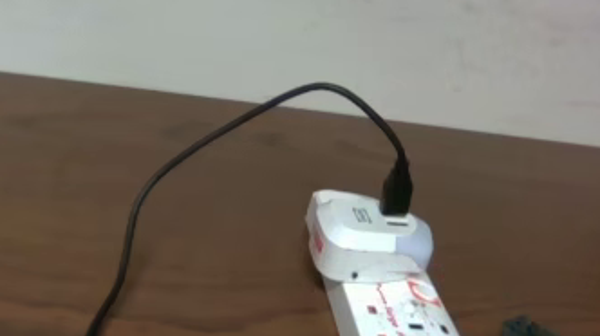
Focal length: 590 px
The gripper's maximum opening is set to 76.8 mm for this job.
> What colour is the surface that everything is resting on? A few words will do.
Dark brown
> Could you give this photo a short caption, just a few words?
Cable plugged into a white device
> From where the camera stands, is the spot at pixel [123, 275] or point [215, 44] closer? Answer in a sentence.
The spot at pixel [123, 275] is the nearer one.
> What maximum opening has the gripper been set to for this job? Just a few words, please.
76.8 mm
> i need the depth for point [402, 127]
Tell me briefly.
24.8 inches from the camera.
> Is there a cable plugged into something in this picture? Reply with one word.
Yes
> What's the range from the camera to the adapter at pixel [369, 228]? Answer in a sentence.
I'd estimate 13.3 inches.
